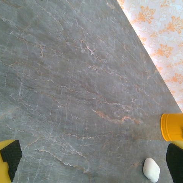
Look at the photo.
Please identify which of the spot at <40, 17> and the white pebble-shaped case at <151, 169> is nearest the camera.
=> The spot at <40, 17>.
How far back from the lens is the spot at <29, 73>? Give it in cm. A rough figure will do.
=> 21 centimeters.
How far is the spot at <40, 17> from the white pebble-shaped case at <151, 169>? Give it in cm. A rough figure will do.
=> 40 centimeters.
How far off is the spot at <112, 82> from whoever took this picture? Give it in cm. A rough figure will do.
=> 34 centimeters.
